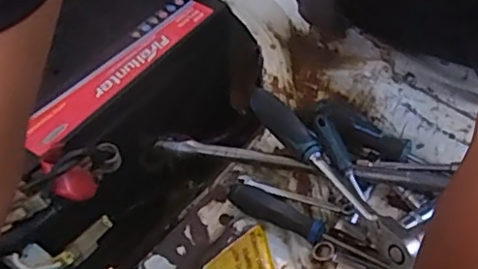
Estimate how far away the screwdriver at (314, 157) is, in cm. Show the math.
Edge pixels: (252, 92), (376, 221)
True span across the line of sight ≈ 17.4 cm
Span in pixels = √((376 − 252)² + (221 − 92)²) = 179 px
Focal length ≈ 590 px
Distance = focal length × true span ÷ span in pixels = 590 × 17.4 ÷ 179 = 57.4 cm
